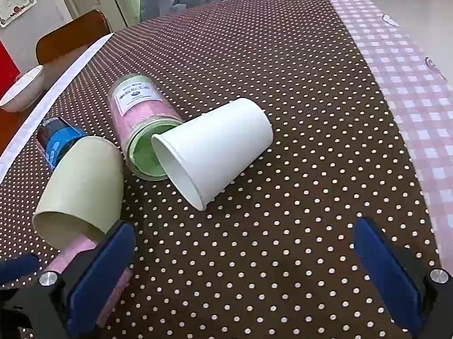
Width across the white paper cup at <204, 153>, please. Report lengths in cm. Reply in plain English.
The real width of the white paper cup at <204, 153> is roughly 5.8 centimeters.
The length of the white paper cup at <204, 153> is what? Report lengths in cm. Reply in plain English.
A ruler laid along the white paper cup at <204, 153> would read about 10.4 centimeters.
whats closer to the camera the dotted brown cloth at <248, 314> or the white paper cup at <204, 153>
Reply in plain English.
Between the dotted brown cloth at <248, 314> and the white paper cup at <204, 153>, the lens is nearest to the dotted brown cloth.
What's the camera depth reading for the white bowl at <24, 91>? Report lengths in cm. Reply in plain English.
The distance between the lens and the white bowl at <24, 91> is 50.8 centimeters.
